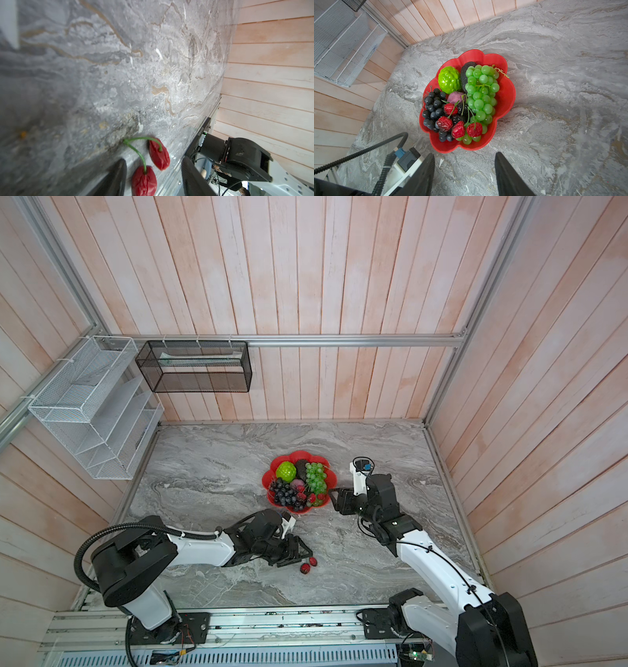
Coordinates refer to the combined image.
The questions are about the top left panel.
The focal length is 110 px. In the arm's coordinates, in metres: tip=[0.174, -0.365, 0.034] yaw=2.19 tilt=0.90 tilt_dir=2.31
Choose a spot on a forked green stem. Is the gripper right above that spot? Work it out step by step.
Forked green stem: at (126, 141)
Going straight down, the gripper lands at: (138, 154)
Offset right in the image ~ -0.010 m
Offset up in the image ~ 0.019 m
Image right, in the arm's axes = (cos(yaw), sin(yaw)) = (cos(2.19), sin(2.19)) = (-0.580, 0.814)
Image up, in the arm's axes = (-sin(yaw), cos(yaw)) = (-0.814, -0.580)
Move = offset right * image right + offset up * image up = -0.010 * (-0.580, 0.814) + 0.019 * (-0.814, -0.580) = (-0.010, -0.019) m
Goal = tip + move = (0.174, -0.365) + (-0.010, -0.019) = (0.164, -0.384) m
Length of the move = sqrt((-0.010)**2 + (-0.019)**2) = 0.021 m
Lined up (within 0.02 m)? 0.021 >= 0.02, so no
